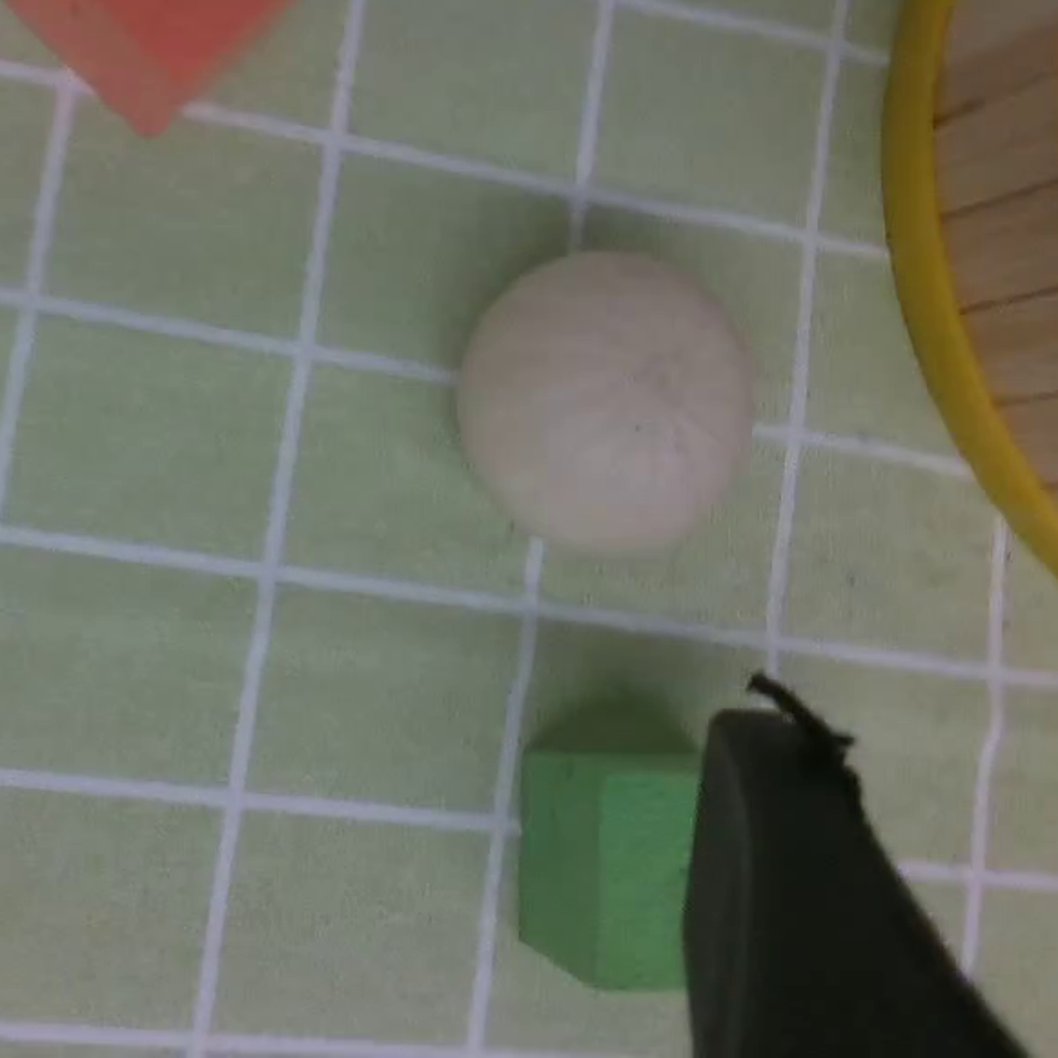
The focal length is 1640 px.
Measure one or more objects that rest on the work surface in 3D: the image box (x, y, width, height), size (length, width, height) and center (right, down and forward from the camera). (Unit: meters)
- white round object: [457, 253, 295, 302], [0.047, 0.047, 0.036], [0.009, -0.021, 0.286] m

